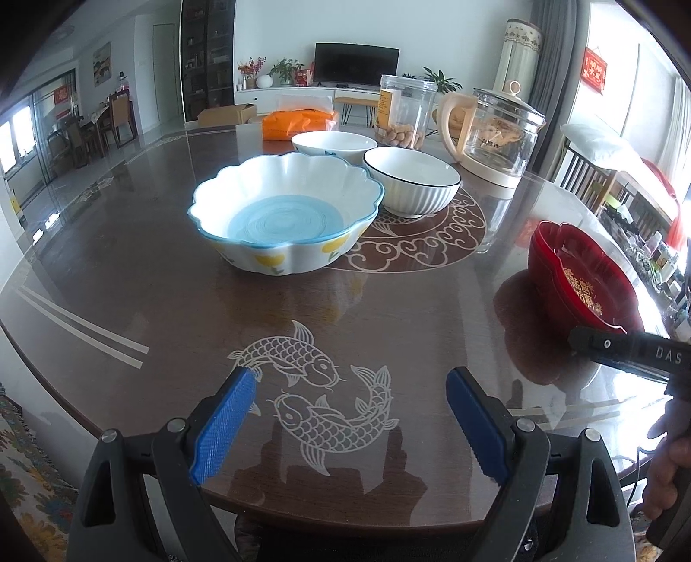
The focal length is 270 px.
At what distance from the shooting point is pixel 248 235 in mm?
233

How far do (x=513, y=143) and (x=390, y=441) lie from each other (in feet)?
1.711

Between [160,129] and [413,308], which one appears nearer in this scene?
[413,308]

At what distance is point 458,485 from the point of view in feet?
0.399

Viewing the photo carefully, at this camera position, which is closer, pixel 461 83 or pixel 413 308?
pixel 413 308

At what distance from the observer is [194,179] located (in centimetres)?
33.4

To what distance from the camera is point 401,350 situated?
18.3 cm

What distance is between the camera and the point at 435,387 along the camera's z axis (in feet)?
0.541

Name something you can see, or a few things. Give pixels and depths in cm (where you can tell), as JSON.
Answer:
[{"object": "glass kettle", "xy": [496, 129]}, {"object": "dark round table", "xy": [129, 281], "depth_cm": 19.7}, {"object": "orange packet", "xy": [298, 123], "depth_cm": 42.7}]

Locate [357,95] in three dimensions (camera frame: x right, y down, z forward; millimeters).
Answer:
(80, -2024, 2117)

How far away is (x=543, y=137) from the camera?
1599 mm

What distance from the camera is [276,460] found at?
12.7 centimetres

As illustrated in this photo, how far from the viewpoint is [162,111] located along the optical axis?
251.9 centimetres

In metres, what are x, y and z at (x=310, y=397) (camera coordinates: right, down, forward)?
(-0.024, 0.062, 0.155)

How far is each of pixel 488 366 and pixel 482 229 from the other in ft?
0.639

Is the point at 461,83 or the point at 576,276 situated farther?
the point at 461,83

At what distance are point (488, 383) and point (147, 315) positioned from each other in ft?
0.903

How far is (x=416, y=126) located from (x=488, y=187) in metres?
0.186
